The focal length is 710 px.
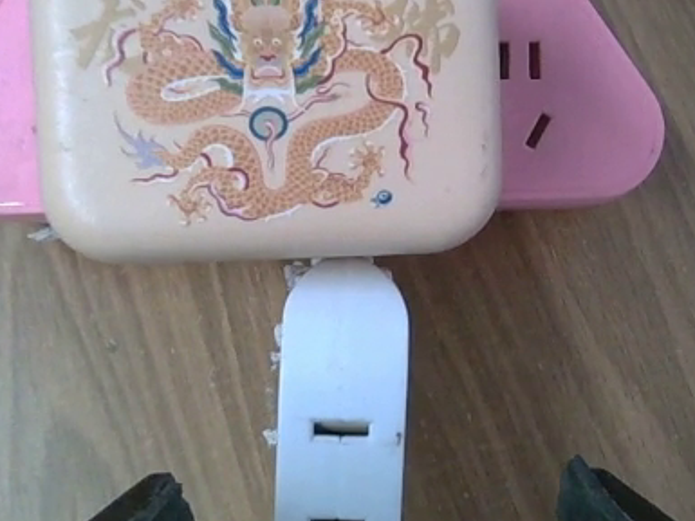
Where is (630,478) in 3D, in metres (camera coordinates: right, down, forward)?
(0.062, 0.048, 0.151)

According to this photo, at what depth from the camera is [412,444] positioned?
154mm

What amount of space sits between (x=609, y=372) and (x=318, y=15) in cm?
11.3

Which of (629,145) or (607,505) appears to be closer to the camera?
(607,505)

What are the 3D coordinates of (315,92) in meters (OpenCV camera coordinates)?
(-0.004, -0.020, 0.083)

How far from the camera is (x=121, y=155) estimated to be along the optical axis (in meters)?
0.08

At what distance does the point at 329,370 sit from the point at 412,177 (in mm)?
26

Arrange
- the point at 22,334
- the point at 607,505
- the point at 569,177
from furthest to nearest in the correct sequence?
the point at 22,334
the point at 569,177
the point at 607,505

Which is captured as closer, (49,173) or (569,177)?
(49,173)

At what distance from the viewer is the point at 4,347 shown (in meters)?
0.16

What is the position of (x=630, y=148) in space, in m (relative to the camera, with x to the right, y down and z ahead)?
(0.058, -0.023, 0.143)

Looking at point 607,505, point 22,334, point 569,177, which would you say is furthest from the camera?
point 22,334

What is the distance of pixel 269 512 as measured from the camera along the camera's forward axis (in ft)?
0.49

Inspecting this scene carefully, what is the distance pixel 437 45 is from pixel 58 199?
0.158ft

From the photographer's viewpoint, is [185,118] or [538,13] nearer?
[185,118]

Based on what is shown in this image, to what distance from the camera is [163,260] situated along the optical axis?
0.286 feet

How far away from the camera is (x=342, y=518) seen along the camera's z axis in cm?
9.0

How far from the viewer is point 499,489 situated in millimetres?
151

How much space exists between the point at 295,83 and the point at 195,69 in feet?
0.04

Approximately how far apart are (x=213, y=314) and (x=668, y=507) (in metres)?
0.11

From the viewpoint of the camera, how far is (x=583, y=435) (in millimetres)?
154

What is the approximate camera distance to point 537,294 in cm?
16.5

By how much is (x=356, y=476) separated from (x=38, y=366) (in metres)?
0.10
